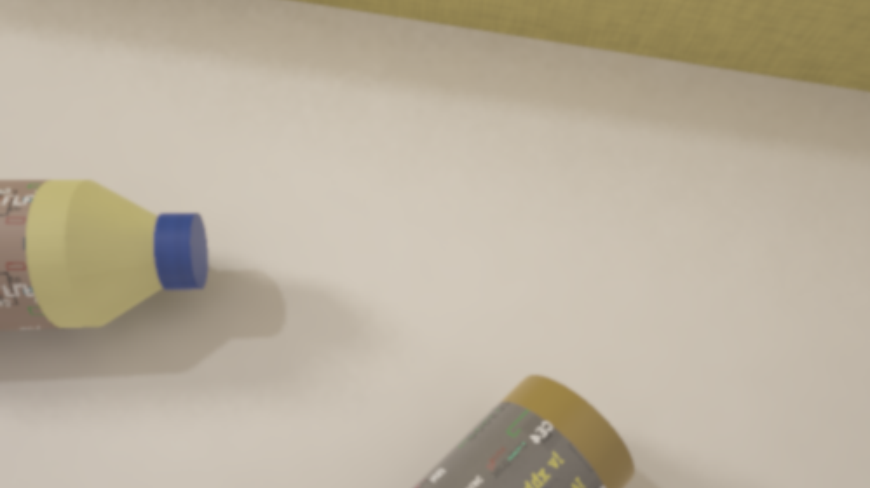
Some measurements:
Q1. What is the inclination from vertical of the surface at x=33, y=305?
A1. 20 deg.

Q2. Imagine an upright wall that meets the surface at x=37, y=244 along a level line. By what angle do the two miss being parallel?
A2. 67 deg.

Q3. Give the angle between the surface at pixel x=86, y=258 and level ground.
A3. 45 deg.

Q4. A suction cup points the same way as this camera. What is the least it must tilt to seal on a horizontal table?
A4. 31 deg.

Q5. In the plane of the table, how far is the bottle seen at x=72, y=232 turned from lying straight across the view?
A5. 5 deg.

